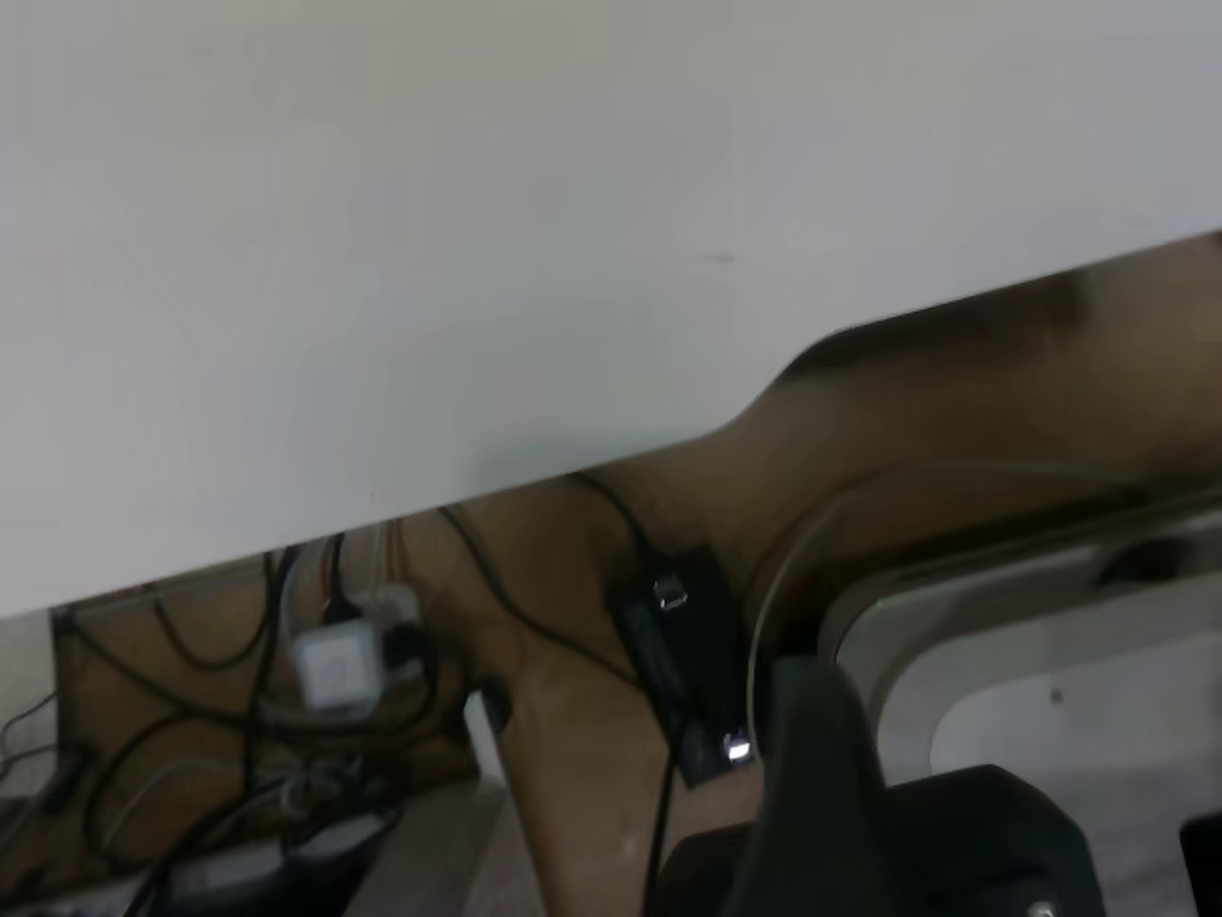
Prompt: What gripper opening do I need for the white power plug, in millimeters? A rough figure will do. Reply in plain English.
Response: The white power plug is roughly 66 mm across.

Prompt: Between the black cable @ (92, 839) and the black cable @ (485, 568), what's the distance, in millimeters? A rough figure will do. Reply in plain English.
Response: A string stretched from the black cable @ (92, 839) to the black cable @ (485, 568) would measure 408 mm.

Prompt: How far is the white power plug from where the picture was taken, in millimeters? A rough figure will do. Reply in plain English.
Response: In camera coordinates, the white power plug has a depth of 953 mm.

